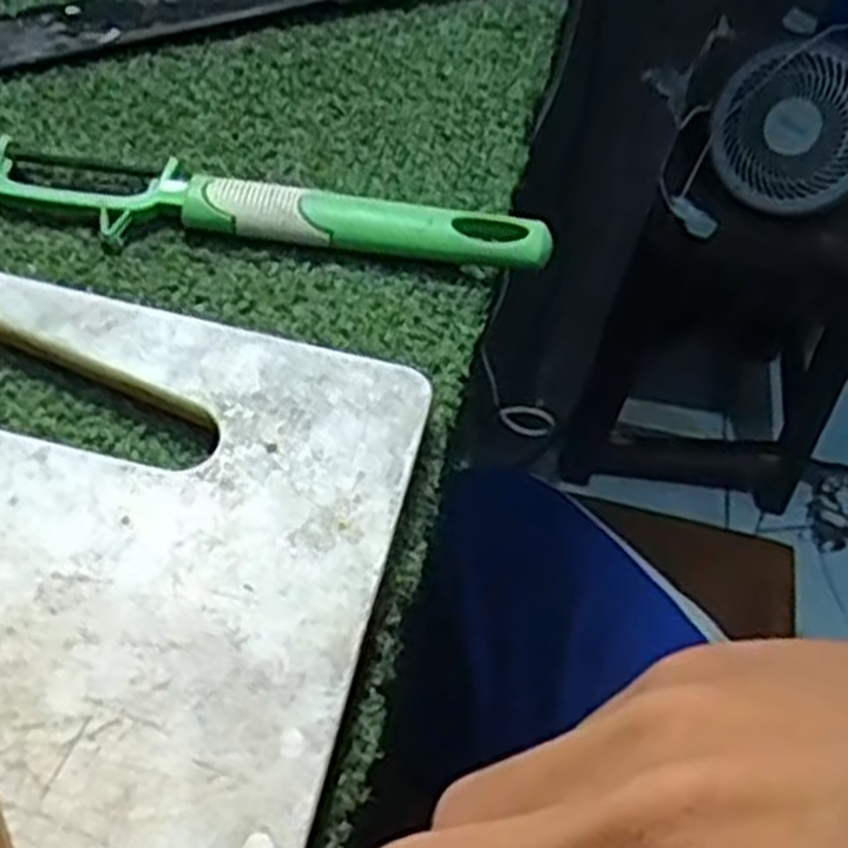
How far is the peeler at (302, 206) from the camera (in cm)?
32.3
